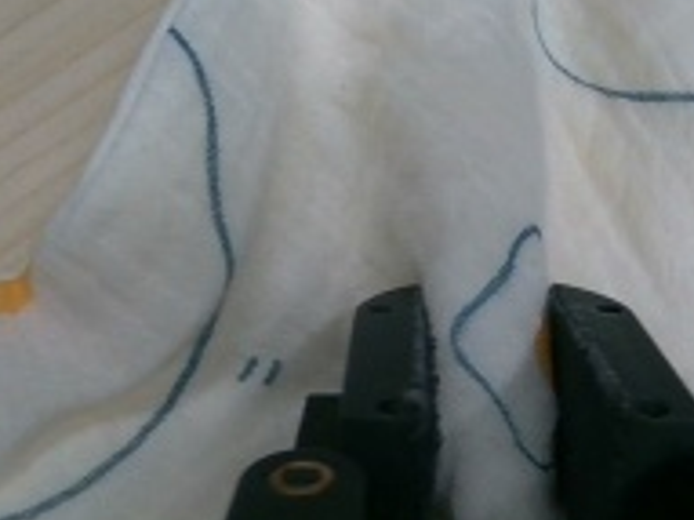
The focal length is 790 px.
camera-to-point at (27,158) distance: 13.6 centimeters
the point at (339,245) z distance from camera: 10.7 centimeters
the point at (612,125) depth (from camera): 11.5 centimeters
viewer distance to the point at (604,96): 11.7 centimeters
the point at (674,136) depth (from camera): 11.1 centimeters
the point at (470,274) distance from viewpoint: 9.7 centimeters
camera-to-point at (368,405) distance: 7.4 centimeters
